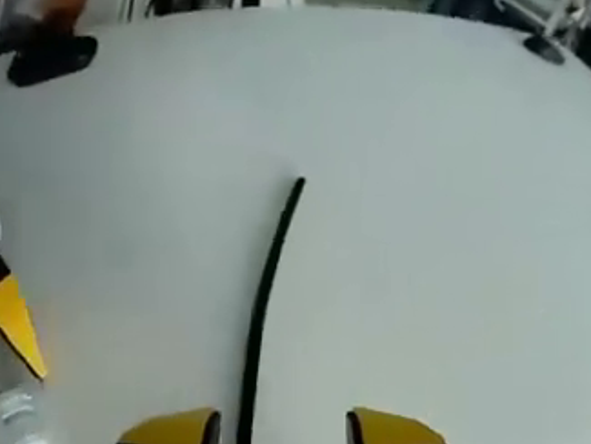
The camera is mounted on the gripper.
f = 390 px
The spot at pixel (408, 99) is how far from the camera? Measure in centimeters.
~36.3 cm
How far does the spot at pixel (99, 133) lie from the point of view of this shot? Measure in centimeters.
~26.8 cm
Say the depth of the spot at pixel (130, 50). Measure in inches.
~14.1 in
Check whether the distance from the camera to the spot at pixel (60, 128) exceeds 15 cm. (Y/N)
Y
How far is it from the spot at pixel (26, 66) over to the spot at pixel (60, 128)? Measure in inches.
~4.4 in
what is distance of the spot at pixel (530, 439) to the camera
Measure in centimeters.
~16.6 cm
